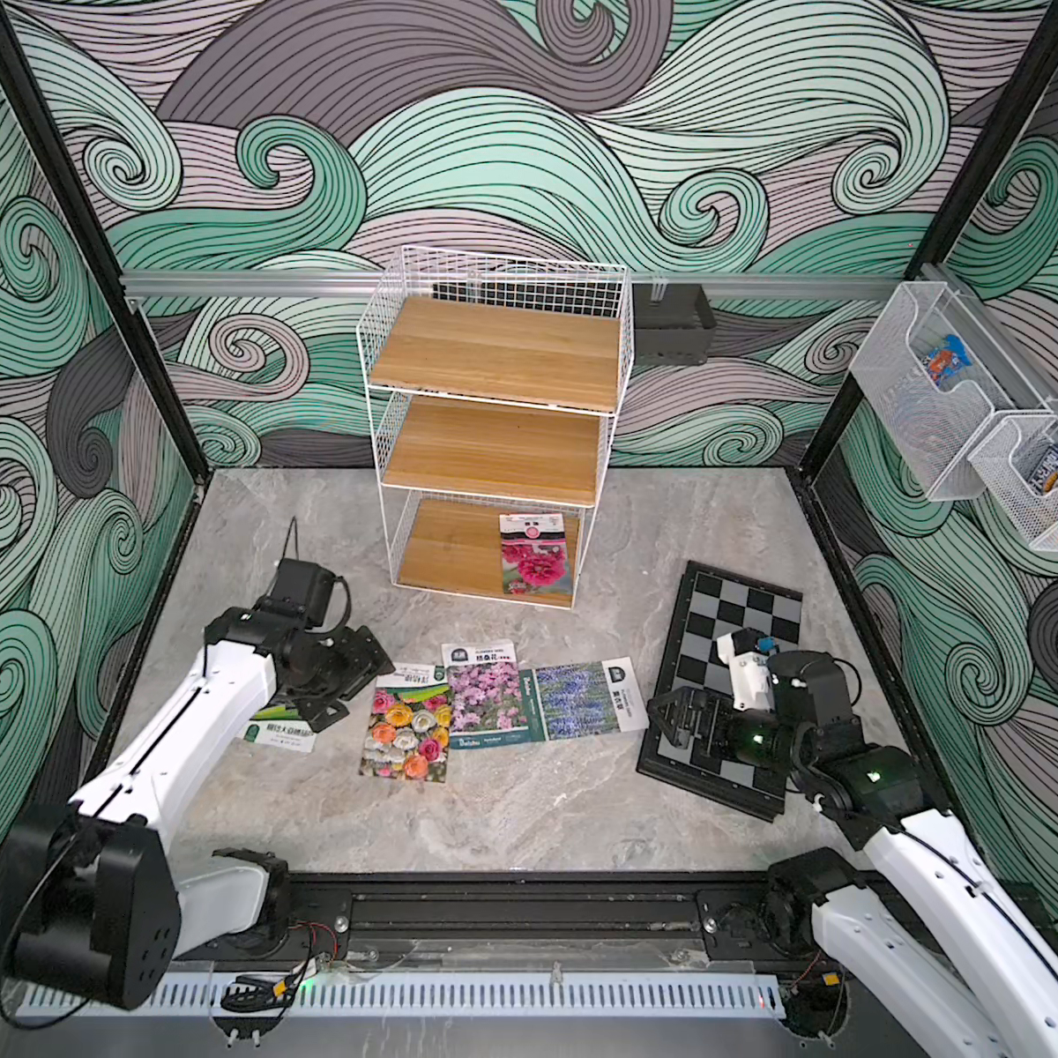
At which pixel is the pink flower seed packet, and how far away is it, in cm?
(494, 702), 93.1 cm
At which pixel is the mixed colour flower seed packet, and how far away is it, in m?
(406, 738), 0.895 m
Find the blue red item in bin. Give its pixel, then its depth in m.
(942, 363), 0.853 m
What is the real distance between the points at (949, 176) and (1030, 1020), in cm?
94.4
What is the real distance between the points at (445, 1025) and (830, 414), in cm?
111.3
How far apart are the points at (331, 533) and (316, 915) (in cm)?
58.4
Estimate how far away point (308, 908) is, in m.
0.76
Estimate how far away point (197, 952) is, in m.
0.73
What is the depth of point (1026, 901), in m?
0.78
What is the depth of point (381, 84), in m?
0.80
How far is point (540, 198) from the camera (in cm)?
89.1
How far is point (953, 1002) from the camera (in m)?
0.52
